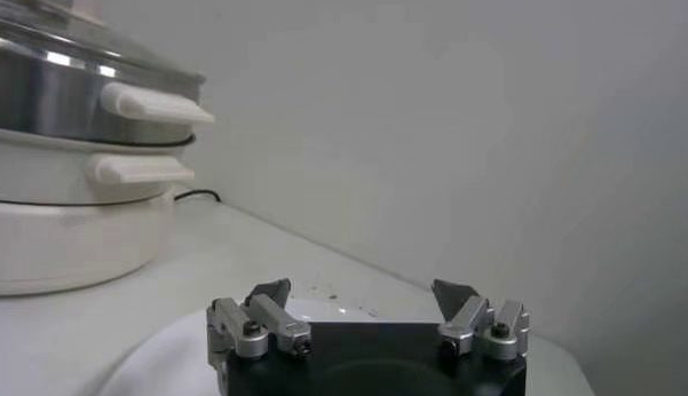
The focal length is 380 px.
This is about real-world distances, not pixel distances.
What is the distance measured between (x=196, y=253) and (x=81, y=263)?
165 mm

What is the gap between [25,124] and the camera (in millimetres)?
274

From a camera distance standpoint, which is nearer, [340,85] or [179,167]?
[179,167]

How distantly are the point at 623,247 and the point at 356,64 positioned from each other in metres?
0.476

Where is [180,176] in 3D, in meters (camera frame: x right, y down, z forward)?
(-0.162, -0.021, 0.370)

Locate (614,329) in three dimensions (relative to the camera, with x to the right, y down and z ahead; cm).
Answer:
(39.0, 18.9, 53.5)

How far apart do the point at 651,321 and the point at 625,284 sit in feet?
0.199

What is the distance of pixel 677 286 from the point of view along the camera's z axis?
0.504 meters

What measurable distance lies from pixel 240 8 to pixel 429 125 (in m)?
0.395

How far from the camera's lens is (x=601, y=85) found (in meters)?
0.501

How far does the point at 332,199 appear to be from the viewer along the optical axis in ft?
2.127

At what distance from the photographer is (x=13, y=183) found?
0.286 m

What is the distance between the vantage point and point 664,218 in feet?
1.634

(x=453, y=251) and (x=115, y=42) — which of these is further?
(x=453, y=251)

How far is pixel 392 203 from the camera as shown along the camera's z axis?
0.616 m

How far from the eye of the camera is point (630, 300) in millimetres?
524

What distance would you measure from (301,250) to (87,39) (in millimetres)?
411

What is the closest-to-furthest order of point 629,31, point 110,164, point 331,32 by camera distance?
point 110,164 < point 629,31 < point 331,32

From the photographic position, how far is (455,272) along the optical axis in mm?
599

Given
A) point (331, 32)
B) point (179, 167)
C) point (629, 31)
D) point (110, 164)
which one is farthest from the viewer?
point (331, 32)

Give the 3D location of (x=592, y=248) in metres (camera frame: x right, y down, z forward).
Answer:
(0.355, 0.073, 0.530)

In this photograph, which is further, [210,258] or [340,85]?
[340,85]

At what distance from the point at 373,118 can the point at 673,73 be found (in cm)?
39.8
